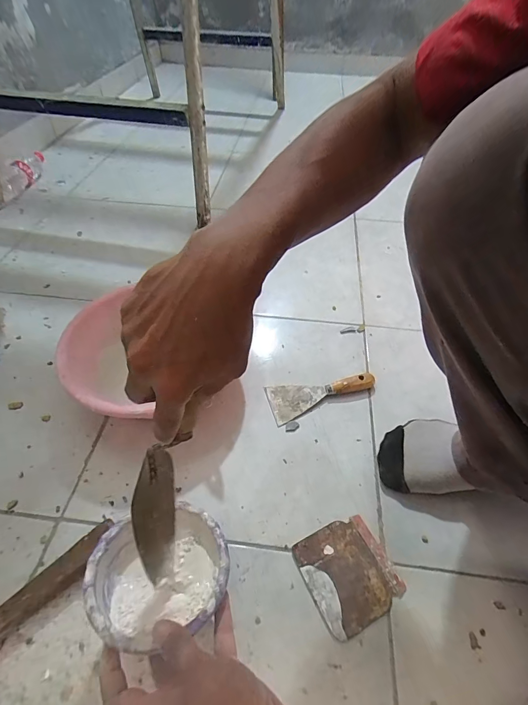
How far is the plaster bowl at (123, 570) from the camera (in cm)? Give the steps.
Edge pixels: (129, 518), (129, 653)
Actual span parallel to the image plane ≈ 13.2 cm
Span in the image = 653 - 518 = 135 px
Focal length ≈ 360 px
Distance = focal length * actual span / span in the image = 360 * 13.2 / 135 = 35.2 cm
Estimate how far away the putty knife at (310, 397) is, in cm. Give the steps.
Edge pixels: (270, 409), (371, 374)
Actual span parallel to the image plane ≈ 17.3 cm
Span in the image = sqrt((371 - 270)^2 + (409 - 374)^2) = 107 px
Distance = focal length * actual span / span in the image = 360 * 17.3 / 107 = 58.2 cm
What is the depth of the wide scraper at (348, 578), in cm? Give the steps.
Edge pixels: (319, 529), (375, 621)
Actual span parallel to the image plane ≈ 12.7 cm
Span in the image = sqrt((375 - 319)^2 + (621 - 529)^2) = 108 px
Distance = focal length * actual span / span in the image = 360 * 12.7 / 108 = 42.3 cm
